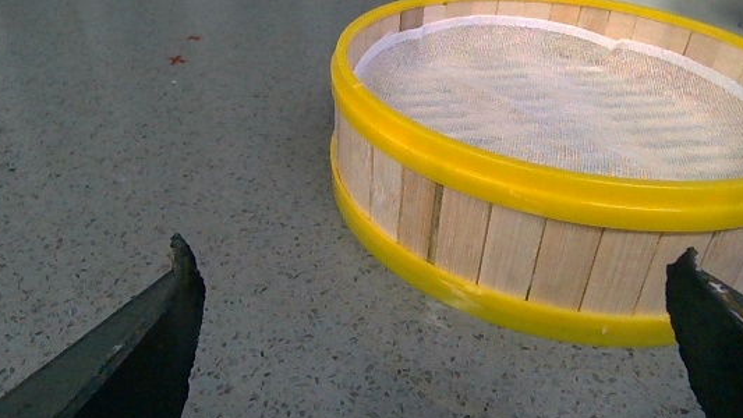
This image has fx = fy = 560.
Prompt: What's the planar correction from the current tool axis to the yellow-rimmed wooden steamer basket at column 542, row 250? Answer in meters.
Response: Right 0.044 meters / down 0.045 meters

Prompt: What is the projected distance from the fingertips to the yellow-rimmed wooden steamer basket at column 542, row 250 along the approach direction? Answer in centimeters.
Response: 6.5 centimeters

